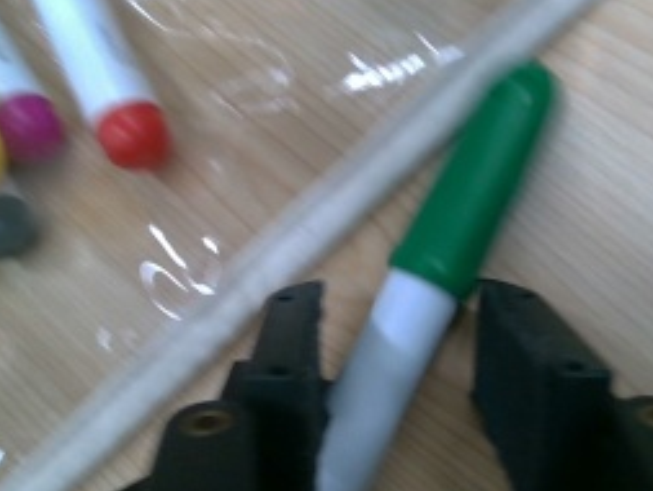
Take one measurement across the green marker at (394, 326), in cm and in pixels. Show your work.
Real size ~ 1.3 cm
Endpoints: (371, 315), (434, 346)
Apparent size = sqrt((434 - 371)**2 + (346 - 315)**2) = 70 px
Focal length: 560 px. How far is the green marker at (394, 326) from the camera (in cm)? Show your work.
Distance = focal length * real size / apparent size = 560 * 1.3 / 70 = 10.4 cm
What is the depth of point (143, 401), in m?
0.116
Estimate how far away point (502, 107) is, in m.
0.109
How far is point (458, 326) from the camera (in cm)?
11.4
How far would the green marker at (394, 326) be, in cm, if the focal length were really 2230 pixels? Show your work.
Distance = focal length * real size / apparent size = 2230 * 1.3 / 70 = 41.4 cm
